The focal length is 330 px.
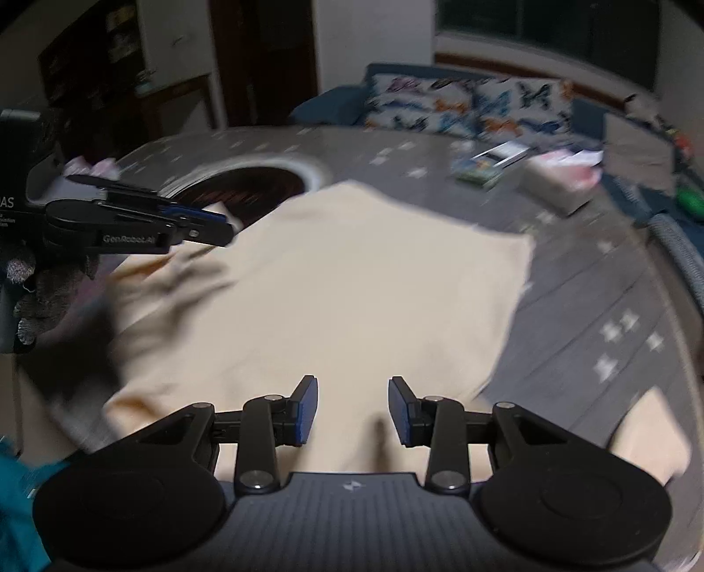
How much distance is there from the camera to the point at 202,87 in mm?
1997

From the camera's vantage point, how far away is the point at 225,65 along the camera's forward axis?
1.959m

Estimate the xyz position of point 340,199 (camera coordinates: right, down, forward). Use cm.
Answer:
(-1.3, -12.7, 38.2)

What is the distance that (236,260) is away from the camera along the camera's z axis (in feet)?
1.020

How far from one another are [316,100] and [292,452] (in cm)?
169.4

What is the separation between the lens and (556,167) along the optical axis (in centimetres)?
35.2

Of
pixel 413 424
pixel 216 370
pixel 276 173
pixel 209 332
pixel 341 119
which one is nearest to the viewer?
pixel 413 424

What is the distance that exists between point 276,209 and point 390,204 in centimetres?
13.5

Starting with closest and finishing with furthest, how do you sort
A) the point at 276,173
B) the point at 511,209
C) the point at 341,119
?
the point at 511,209, the point at 276,173, the point at 341,119

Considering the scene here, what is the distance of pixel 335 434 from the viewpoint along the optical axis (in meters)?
0.186

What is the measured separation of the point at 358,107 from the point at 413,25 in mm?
760

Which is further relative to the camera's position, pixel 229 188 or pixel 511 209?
pixel 229 188

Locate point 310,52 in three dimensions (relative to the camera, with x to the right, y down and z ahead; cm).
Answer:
(-28.1, -175.0, 176.2)

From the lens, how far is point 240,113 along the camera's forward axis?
2.351 meters

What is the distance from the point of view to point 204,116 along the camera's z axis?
226.3 centimetres

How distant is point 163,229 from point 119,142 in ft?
11.581

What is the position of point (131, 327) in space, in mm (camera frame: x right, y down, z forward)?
(-204, 21, 253)

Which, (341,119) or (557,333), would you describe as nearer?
(557,333)

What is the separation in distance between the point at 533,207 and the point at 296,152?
404mm

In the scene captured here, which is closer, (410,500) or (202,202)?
(410,500)

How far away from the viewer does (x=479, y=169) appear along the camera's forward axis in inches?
16.73

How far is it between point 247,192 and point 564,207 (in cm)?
45.0

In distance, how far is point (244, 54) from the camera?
2.052 meters
